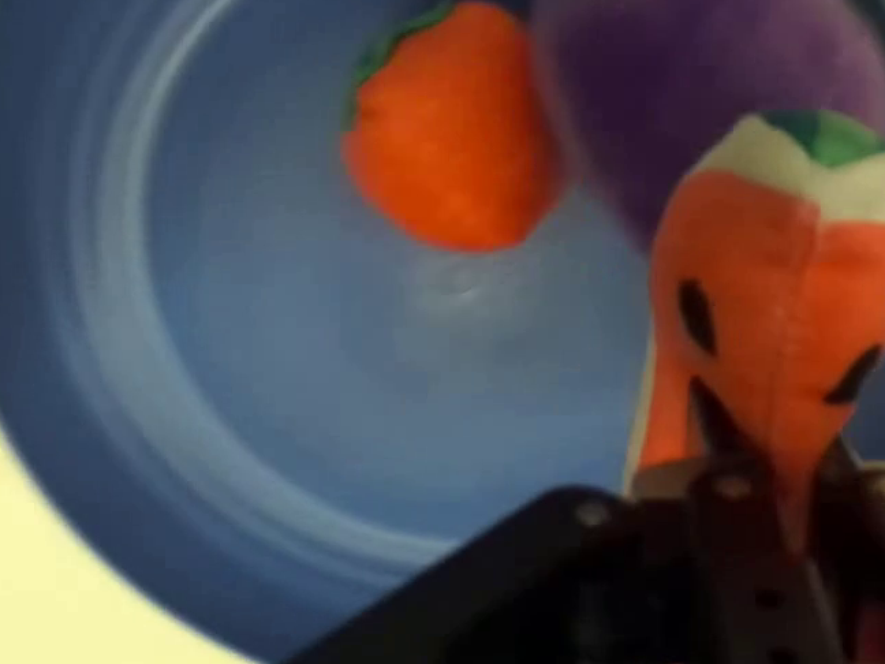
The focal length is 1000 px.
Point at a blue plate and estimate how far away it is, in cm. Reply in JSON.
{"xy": [271, 372], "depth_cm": 29.5}
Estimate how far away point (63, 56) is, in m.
0.24
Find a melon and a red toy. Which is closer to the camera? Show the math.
Melon: pixel (788, 278), depth ≈ 13.1 cm
Red toy: pixel (462, 140), depth ≈ 21.2 cm
Compare the depths: 13.1 < 21.2
Closer to the camera: melon
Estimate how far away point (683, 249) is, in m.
0.15
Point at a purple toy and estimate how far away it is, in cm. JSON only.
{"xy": [704, 44], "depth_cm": 17.9}
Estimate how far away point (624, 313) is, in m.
0.28
